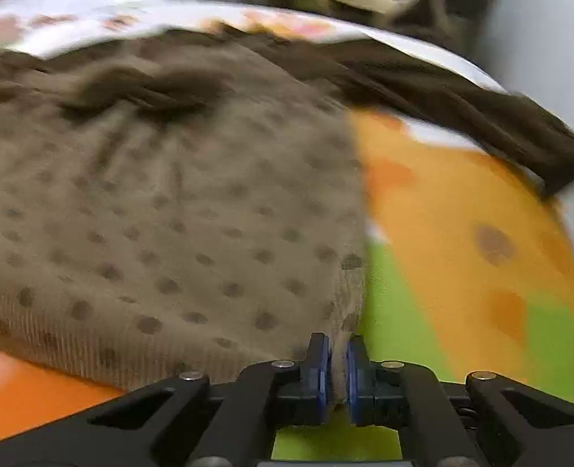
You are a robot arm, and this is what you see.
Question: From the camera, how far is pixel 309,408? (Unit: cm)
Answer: Maybe 8.8 centimetres.

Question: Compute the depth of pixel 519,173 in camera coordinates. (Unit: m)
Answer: Looks like 0.284 metres.

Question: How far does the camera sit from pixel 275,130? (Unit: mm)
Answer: Around 276 millimetres.

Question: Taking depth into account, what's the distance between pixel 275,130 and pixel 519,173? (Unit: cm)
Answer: My estimate is 18.7 centimetres.

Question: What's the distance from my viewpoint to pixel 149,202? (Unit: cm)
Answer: Roughly 22.2 centimetres from the viewpoint.

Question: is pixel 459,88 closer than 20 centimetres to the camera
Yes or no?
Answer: No.

